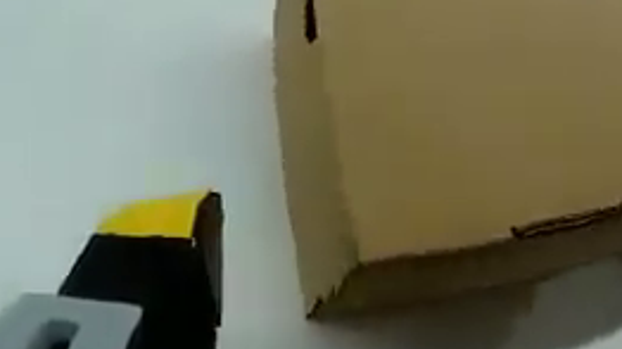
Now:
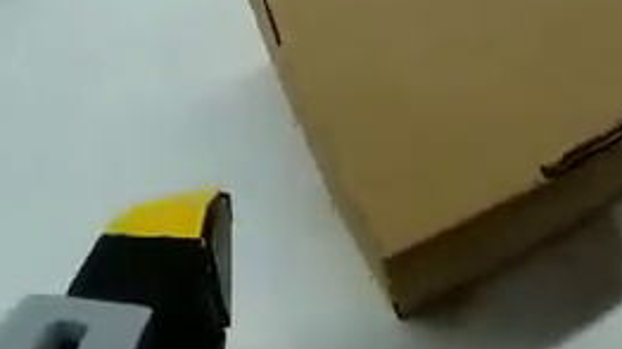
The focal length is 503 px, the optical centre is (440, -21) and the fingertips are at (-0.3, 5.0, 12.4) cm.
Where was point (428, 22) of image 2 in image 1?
[455, 75]
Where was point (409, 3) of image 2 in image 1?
[443, 51]
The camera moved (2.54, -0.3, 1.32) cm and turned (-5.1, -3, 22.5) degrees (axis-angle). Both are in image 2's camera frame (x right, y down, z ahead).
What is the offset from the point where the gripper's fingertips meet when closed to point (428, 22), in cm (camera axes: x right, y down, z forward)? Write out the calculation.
Same point in image 1: (455, 75)
Lens distortion: small
With the camera's turn undone = (455, 75) rotated by (5.1, 3, -22.5) degrees = (507, 13)
Shift in x = 507 - 428 = 79 px
Pixels from centre = 507 - 440 = 67 px
Depth = (focal length * move right - pixels from centre * move ahead) / shift = (503 * 2.54 - 67 * 1.32) / 79 = (1277.62 - 88.44) / 79 = 1189.18 / 79 = 15.1 cm
Right of the camera = (x - centre x) * depth / focal length = (428 - 440) * 15.1 / 503 = -0.4 cm
Down from the camera = (y - centre y) * depth / focal length = (22 - (-21)) * 15.1 / 503 = 1.3 cm
From the fingertips = (right, down, depth) - fingertips = (-0.4, 1.3, 15.1) - (-0.3, 5.0, 12.4) = (-0.1, -3.7, 2.7) cm
Is that point where the fingertips would close? no
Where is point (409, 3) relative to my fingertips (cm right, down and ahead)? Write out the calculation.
Same point in image 1: (443, 51)
Lens distortion: small
With the camera's turn undone = (443, 51) rotated by (5.1, 3, -22.5) degrees = (487, -5)
Shift in x = 487 - 409 = 78 px
Pixels from centre = 487 - 440 = 47 px
Depth = (focal length * move right - pixels from centre * move ahead) / shift = (503 * 2.54 - 47 * 1.32) / 78 = (1277.62 - 62.04) / 78 = 1215.58 / 78 = 15.6 cm
Right of the camera = (x - centre x) * depth / focal length = (409 - 440) * 15.6 / 503 = -1.0 cm
Down from the camera = (y - centre y) * depth / focal length = (3 - (-21)) * 15.6 / 503 = 0.7 cm
From the fingertips = (right, down, depth) - fingertips = (-1.0, 0.7, 15.6) - (-0.3, 5.0, 12.4) = (-0.7, -4.3, 3.2) cm
Is that point where the fingertips would close? no
